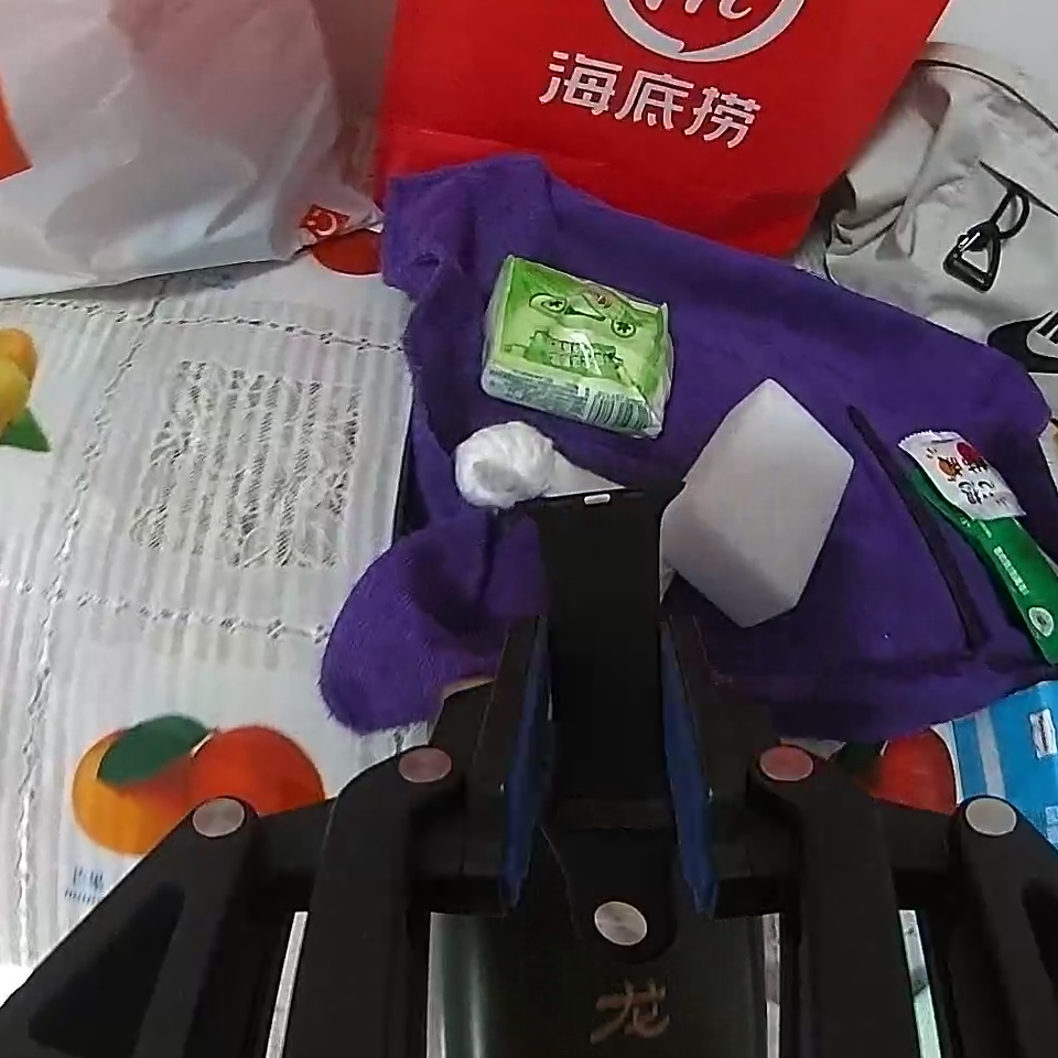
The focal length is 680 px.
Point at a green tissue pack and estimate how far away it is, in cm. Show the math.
Position in the image: (580, 349)
Edge pixels: (486, 321), (672, 376)
Apparent size = √((672 - 486)² + (376 - 321)²) = 194 px
Physical size ≈ 7.4 cm
Distance = focal length × physical size / apparent size = 680 × 7.4 / 194 = 25.9 cm
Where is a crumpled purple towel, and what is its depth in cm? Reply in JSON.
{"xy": [833, 382], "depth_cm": 33.5}
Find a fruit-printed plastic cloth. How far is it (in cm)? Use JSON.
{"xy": [62, 471], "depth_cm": 18.6}
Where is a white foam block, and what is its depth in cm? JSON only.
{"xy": [767, 515], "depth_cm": 22.1}
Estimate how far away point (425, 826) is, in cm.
7.0
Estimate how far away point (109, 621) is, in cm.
17.0
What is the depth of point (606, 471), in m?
0.250
